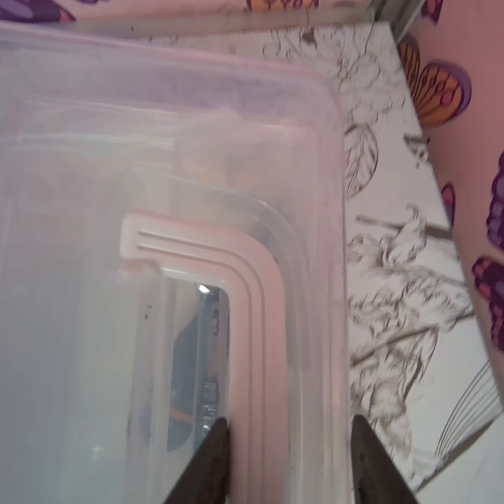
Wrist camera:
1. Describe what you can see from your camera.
A translucent plastic container with a pale pink, curved handle fills much of the view. Behind it is a white surface with dark line drawings of plants, and pink material with orange and purple butterflies runs along the edges. The dark tips of the gripper show at the bottom.
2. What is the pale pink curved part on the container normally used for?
Carrying the container
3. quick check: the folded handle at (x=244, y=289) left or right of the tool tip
left
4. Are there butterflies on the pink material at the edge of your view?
Yes, the pink material has butterflies on it.
